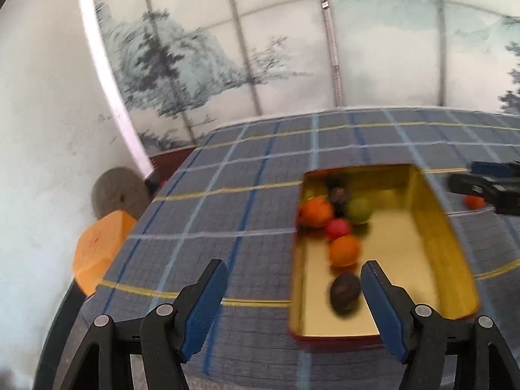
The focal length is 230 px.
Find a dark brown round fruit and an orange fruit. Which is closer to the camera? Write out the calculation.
Dark brown round fruit: at (345, 289), depth ≈ 21.2 cm
Orange fruit: at (343, 251), depth ≈ 24.5 cm
Depths: 21.2 < 24.5
Closer: dark brown round fruit
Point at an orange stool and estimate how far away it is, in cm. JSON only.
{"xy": [100, 243], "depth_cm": 61.9}
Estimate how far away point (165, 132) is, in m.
1.382
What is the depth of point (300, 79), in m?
0.988
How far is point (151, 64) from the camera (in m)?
1.050
